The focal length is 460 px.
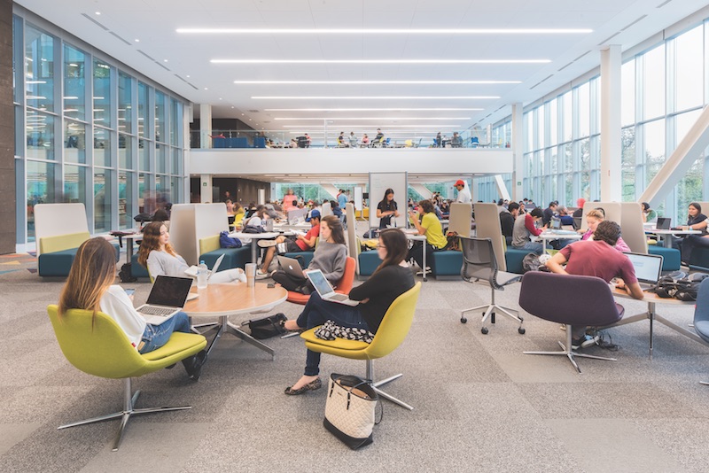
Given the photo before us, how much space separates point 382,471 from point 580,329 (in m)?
2.85

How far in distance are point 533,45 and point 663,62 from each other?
3.74 meters

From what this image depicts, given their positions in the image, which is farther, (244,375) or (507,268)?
(507,268)

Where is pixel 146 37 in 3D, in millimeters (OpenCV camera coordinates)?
(-5189, -4968, 11375)

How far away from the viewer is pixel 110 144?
13773 millimetres

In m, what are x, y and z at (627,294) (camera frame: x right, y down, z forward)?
(2.30, 0.49, 3.82)

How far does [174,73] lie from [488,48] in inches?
383

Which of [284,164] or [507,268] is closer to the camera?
[507,268]

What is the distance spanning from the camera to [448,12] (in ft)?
31.9

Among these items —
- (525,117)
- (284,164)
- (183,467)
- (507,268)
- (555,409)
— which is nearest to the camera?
(183,467)

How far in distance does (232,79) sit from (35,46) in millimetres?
5717

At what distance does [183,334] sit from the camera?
10.6ft

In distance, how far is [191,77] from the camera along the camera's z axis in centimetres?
1514

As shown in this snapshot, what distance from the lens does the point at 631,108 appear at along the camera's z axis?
13.8 meters

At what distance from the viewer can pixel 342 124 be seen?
931 inches

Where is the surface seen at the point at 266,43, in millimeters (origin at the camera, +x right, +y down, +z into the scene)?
(-2247, -4912, 11609)

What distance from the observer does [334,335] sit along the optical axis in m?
3.06

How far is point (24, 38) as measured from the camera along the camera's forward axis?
10.2 meters

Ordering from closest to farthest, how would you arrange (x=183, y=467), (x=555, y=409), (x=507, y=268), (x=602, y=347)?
(x=183, y=467), (x=555, y=409), (x=602, y=347), (x=507, y=268)

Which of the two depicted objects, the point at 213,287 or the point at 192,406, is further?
the point at 213,287

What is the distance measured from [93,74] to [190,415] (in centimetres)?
1313

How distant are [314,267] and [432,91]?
13.8 meters

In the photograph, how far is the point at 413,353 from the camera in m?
4.16
